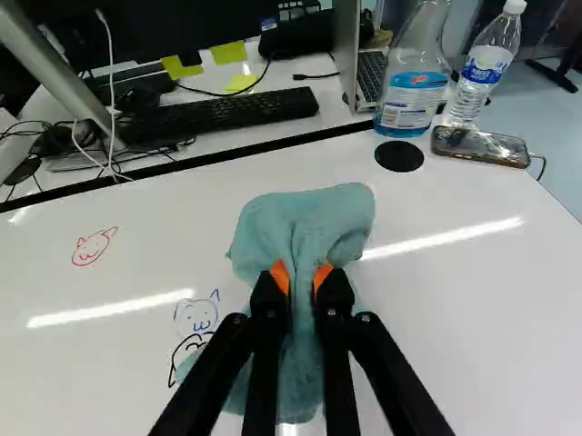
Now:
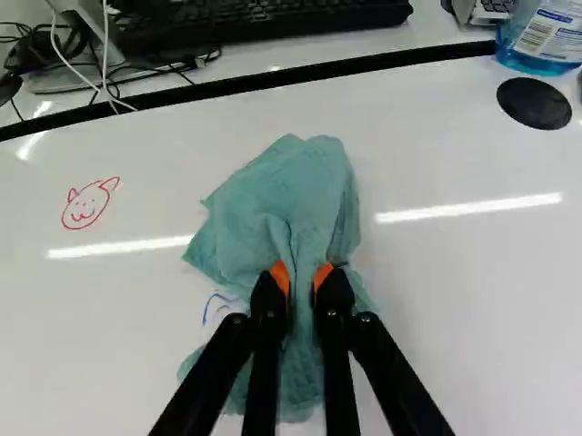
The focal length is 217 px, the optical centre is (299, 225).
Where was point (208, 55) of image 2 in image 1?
[186, 142]
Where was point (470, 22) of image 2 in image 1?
[357, 110]
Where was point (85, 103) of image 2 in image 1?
[94, 177]
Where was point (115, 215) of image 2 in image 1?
[114, 253]
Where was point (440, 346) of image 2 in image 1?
hidden
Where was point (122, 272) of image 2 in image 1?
[117, 291]
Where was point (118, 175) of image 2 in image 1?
[117, 225]
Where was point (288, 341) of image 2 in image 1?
moved
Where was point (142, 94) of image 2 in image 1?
[137, 169]
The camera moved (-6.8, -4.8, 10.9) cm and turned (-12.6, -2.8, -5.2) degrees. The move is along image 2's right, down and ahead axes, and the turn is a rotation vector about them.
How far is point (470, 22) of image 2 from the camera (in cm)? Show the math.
In image 1: (357, 110)
Lens distortion: too large to triangulate
Estimated depth: about 30.1 cm
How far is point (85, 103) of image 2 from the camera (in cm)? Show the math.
In image 1: (94, 177)
Lens distortion: too large to triangulate
Estimated depth: about 32.4 cm
